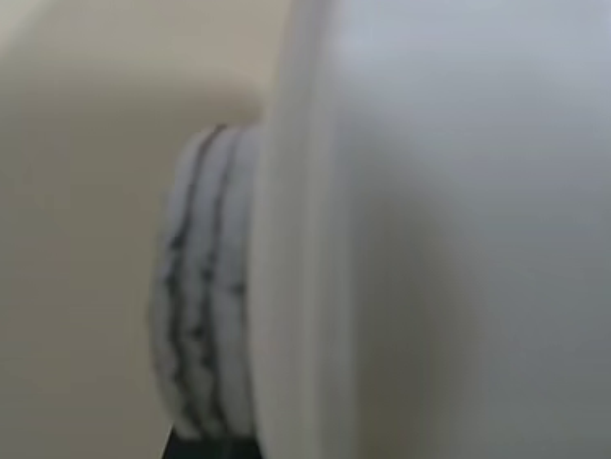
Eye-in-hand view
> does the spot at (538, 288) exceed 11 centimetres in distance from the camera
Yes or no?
No
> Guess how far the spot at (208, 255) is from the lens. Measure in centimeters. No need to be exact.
Roughly 7 centimetres.
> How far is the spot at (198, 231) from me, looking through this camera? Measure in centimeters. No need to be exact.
Looks like 7 centimetres.
